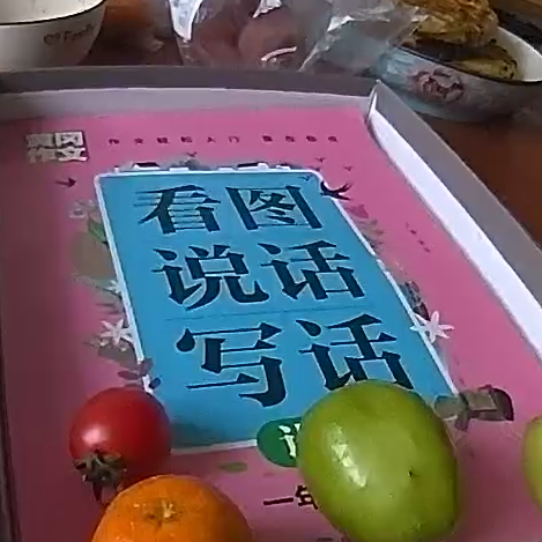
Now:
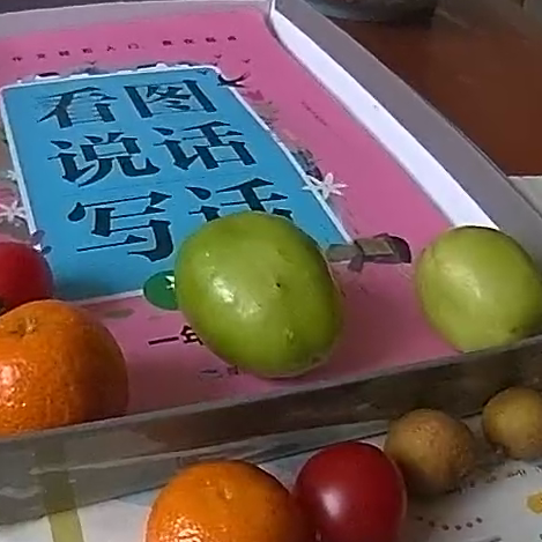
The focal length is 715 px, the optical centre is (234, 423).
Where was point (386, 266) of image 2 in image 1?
[491, 424]
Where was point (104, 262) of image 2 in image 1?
[216, 404]
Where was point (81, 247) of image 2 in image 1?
[192, 384]
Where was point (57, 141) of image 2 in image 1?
[161, 250]
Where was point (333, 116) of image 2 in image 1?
[436, 241]
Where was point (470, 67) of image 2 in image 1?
out of view
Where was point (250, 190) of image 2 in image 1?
[359, 328]
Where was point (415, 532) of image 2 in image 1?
out of view
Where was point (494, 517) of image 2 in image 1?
out of view
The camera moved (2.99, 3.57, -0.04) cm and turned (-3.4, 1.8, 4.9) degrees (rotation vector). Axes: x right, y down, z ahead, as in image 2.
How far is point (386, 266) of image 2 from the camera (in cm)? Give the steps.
Match in image 1: (491, 424)
Lens distortion: too large to triangulate
Depth by eye ~ 25.8 cm
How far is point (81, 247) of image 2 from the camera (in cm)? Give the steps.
Match in image 1: (192, 384)
Lens distortion: too large to triangulate
Depth by eye ~ 24.2 cm
